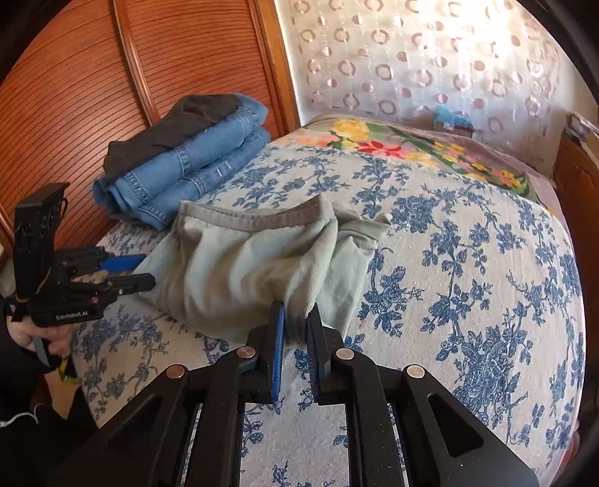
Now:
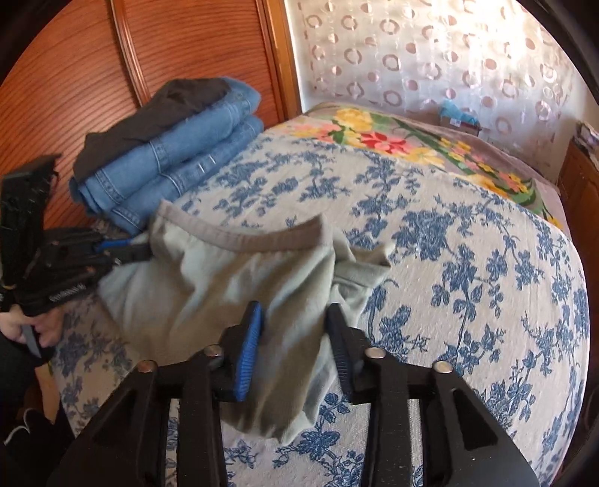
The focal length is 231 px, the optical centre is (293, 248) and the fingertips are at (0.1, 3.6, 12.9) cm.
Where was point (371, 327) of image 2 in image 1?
[374, 283]
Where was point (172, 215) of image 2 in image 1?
[190, 210]
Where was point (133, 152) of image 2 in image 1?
[160, 157]
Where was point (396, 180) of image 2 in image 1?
[388, 174]
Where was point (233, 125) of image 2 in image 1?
[245, 135]
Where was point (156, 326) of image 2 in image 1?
[184, 299]
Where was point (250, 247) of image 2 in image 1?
[261, 226]
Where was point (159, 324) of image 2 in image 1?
[186, 297]
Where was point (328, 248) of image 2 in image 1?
[329, 219]
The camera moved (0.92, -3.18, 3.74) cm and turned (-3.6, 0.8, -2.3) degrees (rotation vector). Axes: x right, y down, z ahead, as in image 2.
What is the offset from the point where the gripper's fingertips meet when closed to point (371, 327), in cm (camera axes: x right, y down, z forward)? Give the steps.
Same point in image 1: (374, 283)
Lens distortion: too large to triangulate
Depth by eye ≈ 13.5 cm
Right of the camera ≈ 5.0 cm
Down from the camera ≈ 5.1 cm
Offset = (right, down, depth) − fingertips = (5.0, 5.1, 13.5) − (0.1, 3.6, 12.9) = (4.9, 1.5, 0.6) cm
Between the fingers? maybe
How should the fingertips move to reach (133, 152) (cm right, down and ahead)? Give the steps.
Same point in image 1: (160, 157)
Lens distortion: too large to triangulate
Depth by eye ≈ 19.8 cm
Right of the camera ≈ -18.0 cm
Down from the camera ≈ -10.8 cm
Offset = (right, down, depth) − fingertips = (-18.0, -10.8, 19.8) − (0.1, 3.6, 12.9) = (-18.1, -14.4, 6.9) cm
Between the fingers? no
